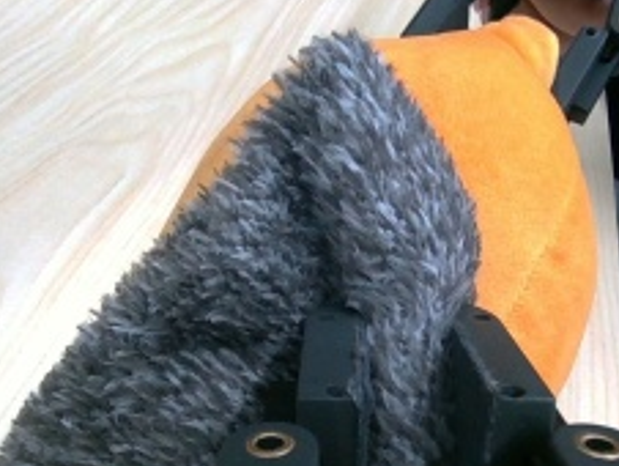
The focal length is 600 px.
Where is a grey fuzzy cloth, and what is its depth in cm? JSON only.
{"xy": [330, 220], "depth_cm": 9.0}
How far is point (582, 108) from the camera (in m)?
0.176
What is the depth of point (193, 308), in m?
0.092
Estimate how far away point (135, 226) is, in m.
0.228
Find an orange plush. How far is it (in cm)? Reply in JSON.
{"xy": [475, 75], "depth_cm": 14.1}
